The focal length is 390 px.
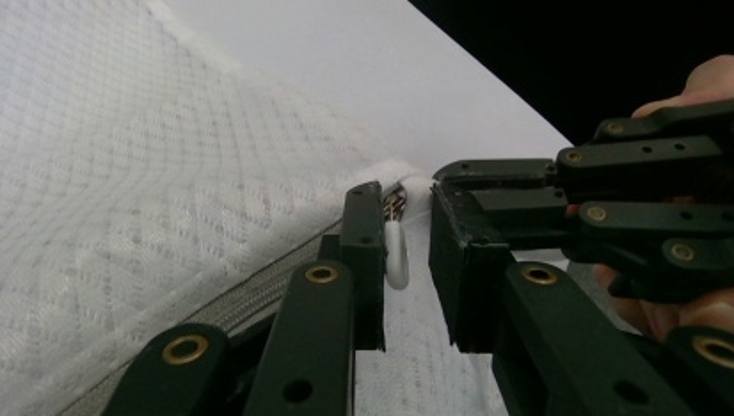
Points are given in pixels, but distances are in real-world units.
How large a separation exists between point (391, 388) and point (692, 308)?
4.03 inches

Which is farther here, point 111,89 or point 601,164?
point 111,89

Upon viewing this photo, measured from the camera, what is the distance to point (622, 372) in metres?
0.049

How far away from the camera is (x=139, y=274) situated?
9.3 centimetres

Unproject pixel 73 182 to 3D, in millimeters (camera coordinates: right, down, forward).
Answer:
(-106, -9, 139)

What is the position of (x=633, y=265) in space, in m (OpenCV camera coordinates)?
(0.075, 0.016, 0.107)

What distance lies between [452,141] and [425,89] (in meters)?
0.051

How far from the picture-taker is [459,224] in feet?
0.271

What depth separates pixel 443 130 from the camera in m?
0.275

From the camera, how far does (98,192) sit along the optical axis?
13.3 cm

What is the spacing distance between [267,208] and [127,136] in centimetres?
9.9

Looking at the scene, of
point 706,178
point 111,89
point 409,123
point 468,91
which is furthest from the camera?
point 468,91

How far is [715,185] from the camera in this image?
0.387 feet

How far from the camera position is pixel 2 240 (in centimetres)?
10.8

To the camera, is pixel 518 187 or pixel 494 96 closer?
pixel 518 187

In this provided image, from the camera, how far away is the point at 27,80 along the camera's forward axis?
0.154m

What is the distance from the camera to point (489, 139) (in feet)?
0.978

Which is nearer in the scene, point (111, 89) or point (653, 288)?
point (653, 288)

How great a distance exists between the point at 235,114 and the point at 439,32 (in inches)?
10.04

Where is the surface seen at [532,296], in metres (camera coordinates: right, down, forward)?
(0.028, 0.015, 0.065)

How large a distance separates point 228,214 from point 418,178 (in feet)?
0.170

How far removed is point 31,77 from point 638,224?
223 mm

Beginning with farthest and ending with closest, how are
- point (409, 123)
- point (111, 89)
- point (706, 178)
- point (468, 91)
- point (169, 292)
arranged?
point (468, 91)
point (409, 123)
point (111, 89)
point (706, 178)
point (169, 292)
